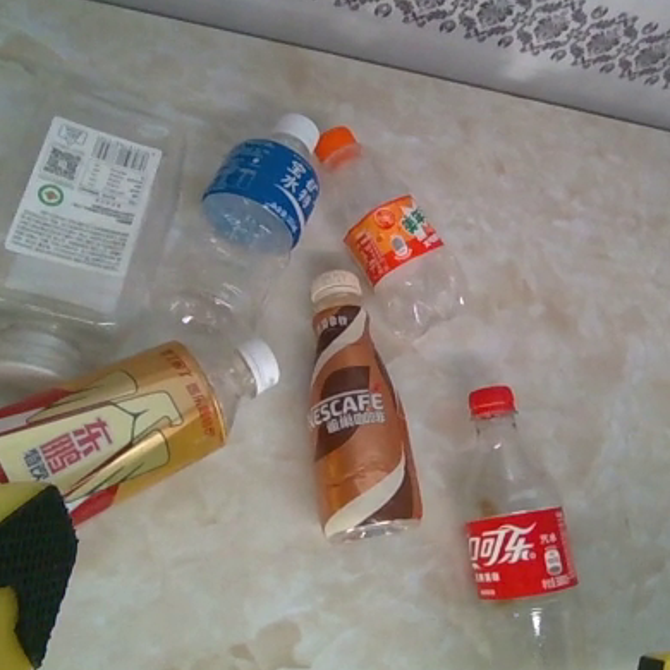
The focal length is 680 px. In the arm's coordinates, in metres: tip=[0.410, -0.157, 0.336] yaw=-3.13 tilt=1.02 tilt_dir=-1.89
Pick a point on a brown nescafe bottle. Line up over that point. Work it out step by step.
Brown nescafe bottle: at (368, 492)
Spot straight below the gripper: (113, 593)
Gap right in the image ~ 0.113 m
Gap up in the image ~ 0.052 m
Image right, in the arm's axes = (cos(yaw), sin(yaw)) = (cos(-3.13), sin(-3.13)) = (-1.000, -0.012)
Image up, in the arm's axes = (-sin(yaw), cos(yaw)) = (0.012, -1.000)
Move = gap right * image right + gap up * image up = 0.113 * (-1.000, -0.012) + 0.052 * (0.012, -1.000) = (-0.112, -0.053) m
Target = tip + move = (0.410, -0.157) + (-0.112, -0.053) = (0.298, -0.210) m
Length of the move = sqrt((-0.112)**2 + (-0.053)**2) = 0.124 m
Lined up already (within 0.02 m)? 0.124 >= 0.02, so no
